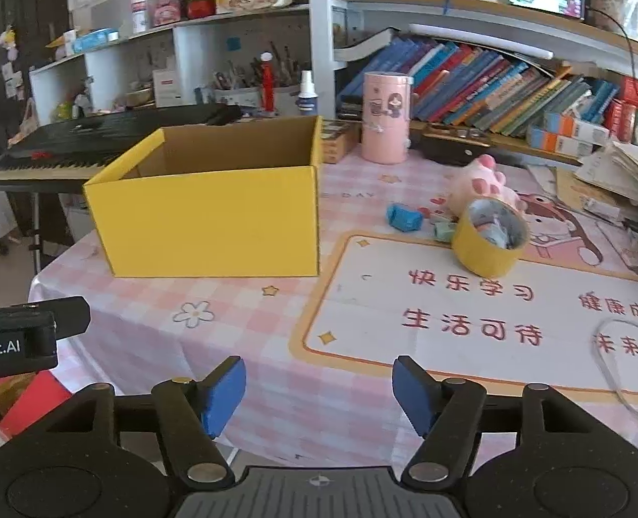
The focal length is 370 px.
<question>Could you work out the distance between the surface at [77, 95] and the surface at [585, 297]? Use mm. Number only.</question>
<answer>1470</answer>
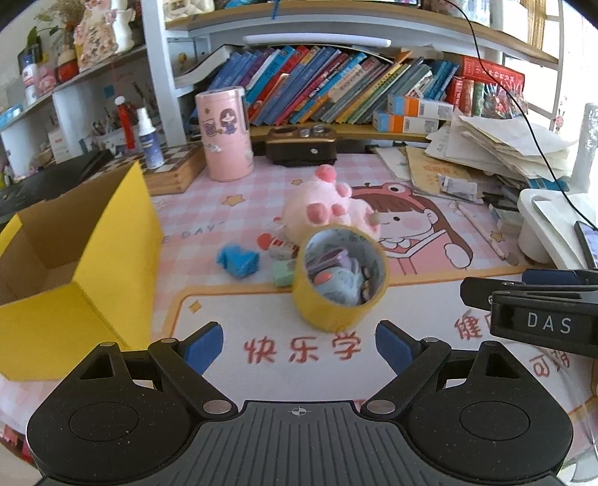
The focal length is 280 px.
<question>Could you work out the distance between the surface at [190, 110] and the surface at [363, 138]? Use mm. Number only.</question>
<answer>394</answer>
